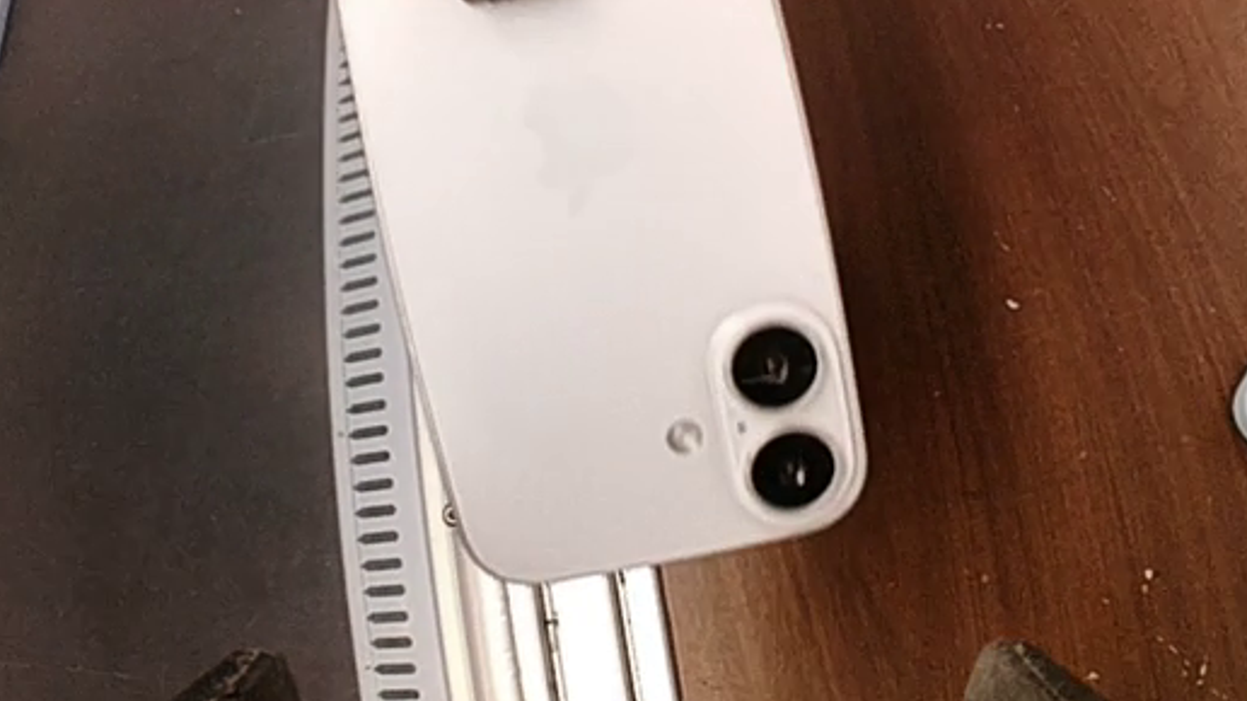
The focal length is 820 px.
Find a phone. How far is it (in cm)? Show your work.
Location: (588, 143)
Opposite edges: (377, 200), (800, 108)
Size in pixels = sqrt((800 - 377)^2 + (200 - 108)^2) = 433 px
Physical size ≈ 6.8 cm
Depth = focal length * physical size / size in pixels = 820 * 6.8 / 433 = 12.9 cm
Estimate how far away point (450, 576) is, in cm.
30.4
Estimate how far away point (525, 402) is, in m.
0.127
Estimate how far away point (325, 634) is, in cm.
30.4
